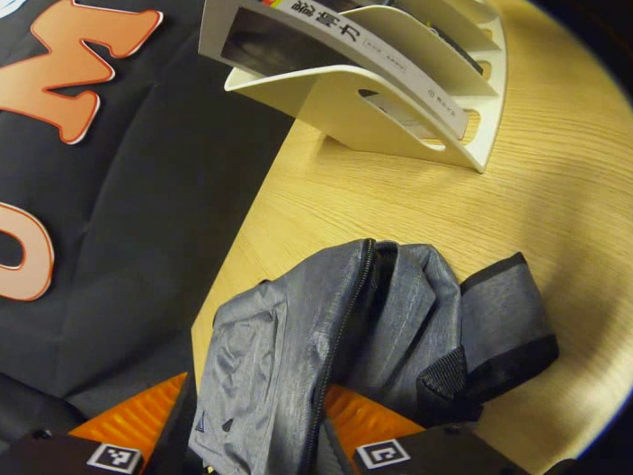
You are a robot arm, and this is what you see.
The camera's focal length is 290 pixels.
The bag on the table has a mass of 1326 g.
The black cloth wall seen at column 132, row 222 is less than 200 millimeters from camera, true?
nope
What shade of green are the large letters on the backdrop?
They're orange, not green.
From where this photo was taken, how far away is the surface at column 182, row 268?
608 millimeters
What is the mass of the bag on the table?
1326 g
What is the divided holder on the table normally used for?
It is used for keeping books or papers upright and organized.
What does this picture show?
A gripper with orange fingers is at a grey fabric bag on a light wooden table, with a cream-coloured holder containing a book nearby and a black backdrop with large letters beside it.
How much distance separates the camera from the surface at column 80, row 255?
457 millimeters
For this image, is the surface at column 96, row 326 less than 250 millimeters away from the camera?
nope
